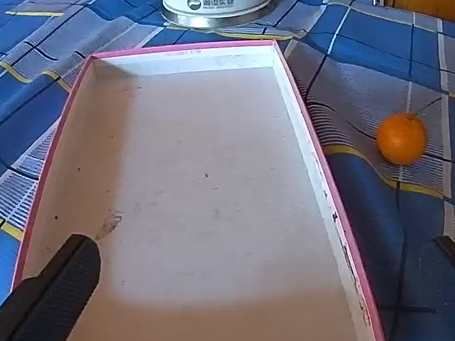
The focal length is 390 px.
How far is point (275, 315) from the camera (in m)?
0.190
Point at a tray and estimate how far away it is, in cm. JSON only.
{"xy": [187, 158], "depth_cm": 28.1}
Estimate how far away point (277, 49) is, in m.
0.349
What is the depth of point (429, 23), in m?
0.502
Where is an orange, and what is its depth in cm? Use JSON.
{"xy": [402, 138], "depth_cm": 27.2}
